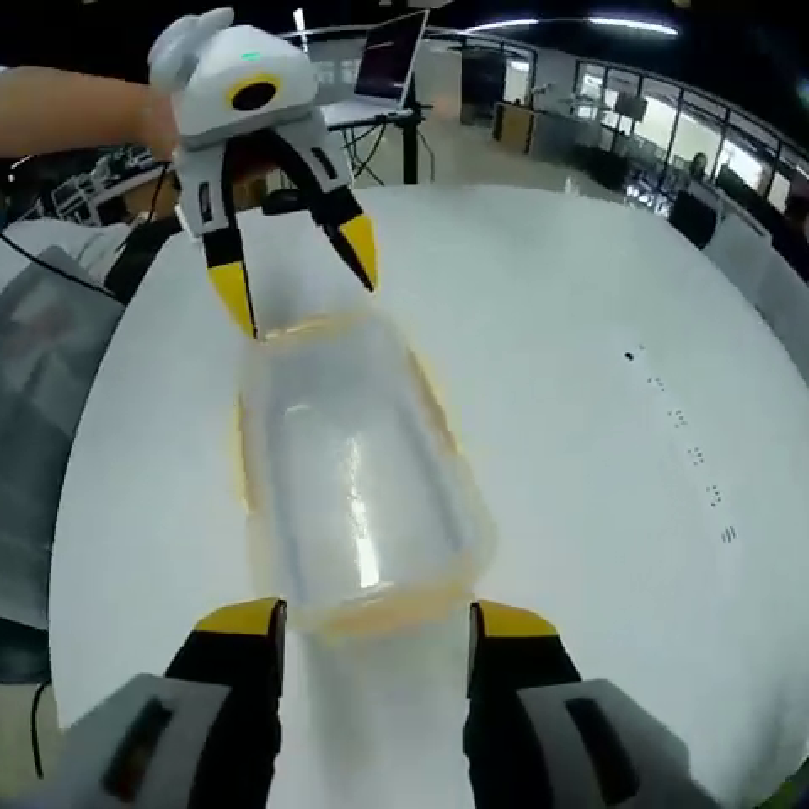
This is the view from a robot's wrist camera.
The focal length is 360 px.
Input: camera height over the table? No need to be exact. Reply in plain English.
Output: The camera is at 22 centimeters.
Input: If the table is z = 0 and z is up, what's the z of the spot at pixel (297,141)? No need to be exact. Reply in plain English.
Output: It's 18 centimeters up.
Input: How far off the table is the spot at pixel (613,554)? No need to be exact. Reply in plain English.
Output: It's 0 centimeters up.
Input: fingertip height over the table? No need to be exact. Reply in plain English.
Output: The drop is 8 centimeters.
